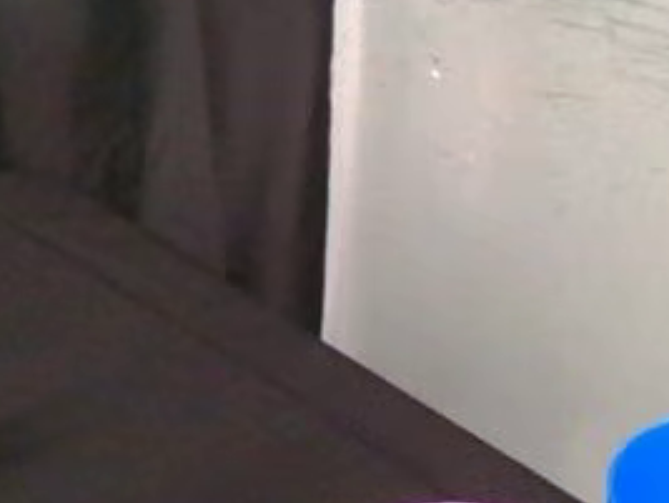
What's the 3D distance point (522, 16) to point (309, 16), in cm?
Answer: around 19.4 centimeters
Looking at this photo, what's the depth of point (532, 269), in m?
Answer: around 0.845 meters
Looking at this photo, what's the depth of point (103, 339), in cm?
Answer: around 59.4 centimeters
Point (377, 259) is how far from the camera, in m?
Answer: around 1.000 meters
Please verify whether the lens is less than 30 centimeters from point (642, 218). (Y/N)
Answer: N
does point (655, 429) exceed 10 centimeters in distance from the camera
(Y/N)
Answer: Y
